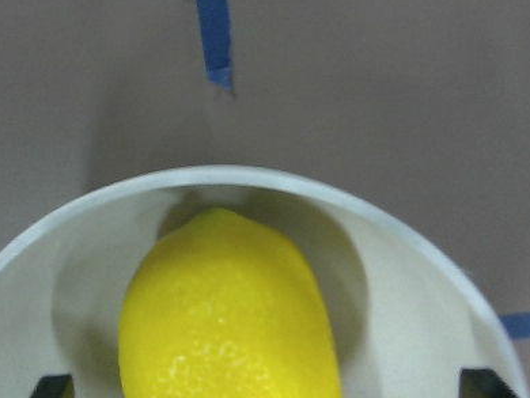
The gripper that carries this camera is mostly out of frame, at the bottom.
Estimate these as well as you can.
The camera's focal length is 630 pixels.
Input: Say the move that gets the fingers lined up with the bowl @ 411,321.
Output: About 5.1 cm to the right and 0.1 cm up.
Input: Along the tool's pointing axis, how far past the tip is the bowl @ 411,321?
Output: 4.3 cm forward.
